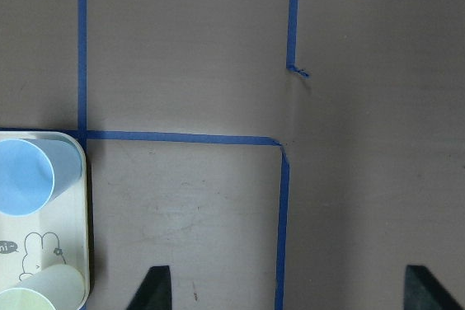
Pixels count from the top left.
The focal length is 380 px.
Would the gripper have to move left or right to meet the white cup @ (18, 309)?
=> left
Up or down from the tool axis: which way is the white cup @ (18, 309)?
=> down
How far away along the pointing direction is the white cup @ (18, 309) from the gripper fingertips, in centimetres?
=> 25.0
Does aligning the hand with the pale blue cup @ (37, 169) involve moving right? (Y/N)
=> N
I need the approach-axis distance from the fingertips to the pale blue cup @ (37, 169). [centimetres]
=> 28.7
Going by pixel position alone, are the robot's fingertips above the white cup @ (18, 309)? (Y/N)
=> Y
